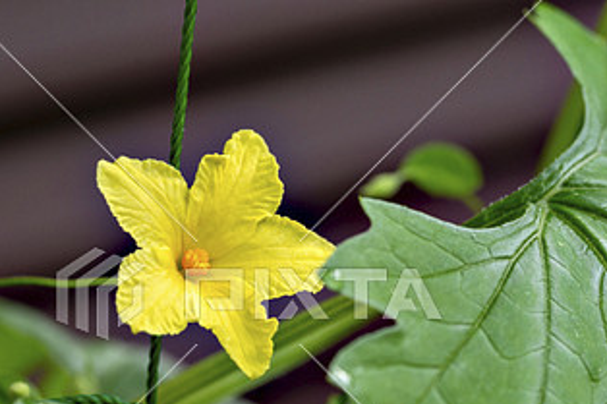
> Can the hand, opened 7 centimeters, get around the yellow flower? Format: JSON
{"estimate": true}
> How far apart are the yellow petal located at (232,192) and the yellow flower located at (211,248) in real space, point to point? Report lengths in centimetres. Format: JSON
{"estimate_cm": 1.2}
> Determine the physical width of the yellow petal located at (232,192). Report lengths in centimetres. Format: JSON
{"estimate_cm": 1.4}
